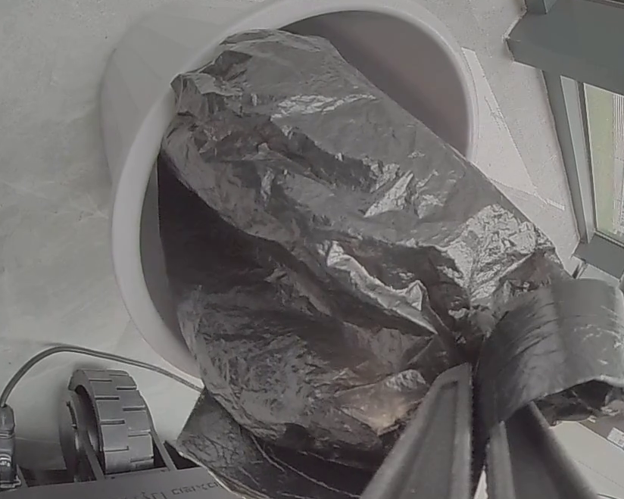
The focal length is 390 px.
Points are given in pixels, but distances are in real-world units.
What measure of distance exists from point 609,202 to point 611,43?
105.9 centimetres

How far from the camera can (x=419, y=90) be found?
0.778 feet

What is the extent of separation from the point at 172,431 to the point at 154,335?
0.484 metres

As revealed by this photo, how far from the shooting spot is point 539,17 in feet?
1.705

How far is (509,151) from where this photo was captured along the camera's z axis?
76.1cm

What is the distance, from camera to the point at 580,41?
0.461 meters

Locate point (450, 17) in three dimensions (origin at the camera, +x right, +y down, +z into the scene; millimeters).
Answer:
(179, -331, 473)

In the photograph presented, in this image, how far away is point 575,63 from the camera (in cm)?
47.6

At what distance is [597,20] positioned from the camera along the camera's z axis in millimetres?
446

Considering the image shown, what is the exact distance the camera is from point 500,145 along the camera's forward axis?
726mm

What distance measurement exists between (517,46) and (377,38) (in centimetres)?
51.4

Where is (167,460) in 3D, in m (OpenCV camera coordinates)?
(-0.154, 0.207, 0.395)

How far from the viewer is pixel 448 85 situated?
0.216 m

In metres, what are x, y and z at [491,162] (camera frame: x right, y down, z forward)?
(0.364, -0.175, 0.739)

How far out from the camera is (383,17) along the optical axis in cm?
17.0
